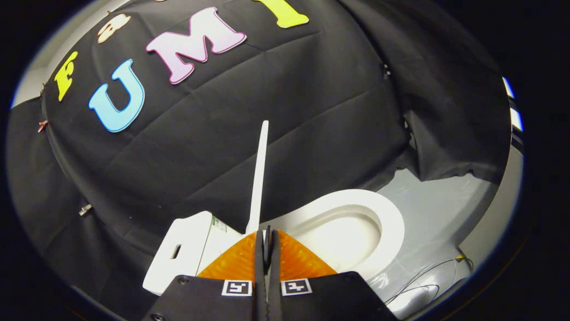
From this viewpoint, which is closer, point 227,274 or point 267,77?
point 227,274

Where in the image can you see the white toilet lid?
(259, 174)

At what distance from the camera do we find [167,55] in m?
0.46

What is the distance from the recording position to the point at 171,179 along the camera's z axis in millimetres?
636

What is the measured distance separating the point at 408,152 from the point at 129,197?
1563 millimetres

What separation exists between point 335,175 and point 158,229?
972mm

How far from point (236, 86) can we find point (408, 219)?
36.14 inches

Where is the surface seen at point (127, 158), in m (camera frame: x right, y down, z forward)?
(-0.679, -0.007, 0.549)

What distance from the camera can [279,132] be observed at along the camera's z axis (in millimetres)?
685

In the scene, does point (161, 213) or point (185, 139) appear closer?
point (185, 139)

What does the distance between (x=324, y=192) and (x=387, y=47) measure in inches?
34.62

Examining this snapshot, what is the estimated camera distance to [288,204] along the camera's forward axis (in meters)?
0.82

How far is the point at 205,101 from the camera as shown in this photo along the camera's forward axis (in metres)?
0.58

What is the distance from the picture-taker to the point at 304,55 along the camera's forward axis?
1.961ft

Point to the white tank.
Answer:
[183, 253]

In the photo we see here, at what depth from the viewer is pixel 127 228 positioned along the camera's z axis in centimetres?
62.6

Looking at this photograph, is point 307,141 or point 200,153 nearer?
point 200,153

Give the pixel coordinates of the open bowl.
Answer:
[344, 237]

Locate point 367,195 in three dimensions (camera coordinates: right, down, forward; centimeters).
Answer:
(23.9, 11.3, 46.5)

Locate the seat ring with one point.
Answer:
(393,223)

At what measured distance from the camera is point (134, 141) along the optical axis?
54.0 cm
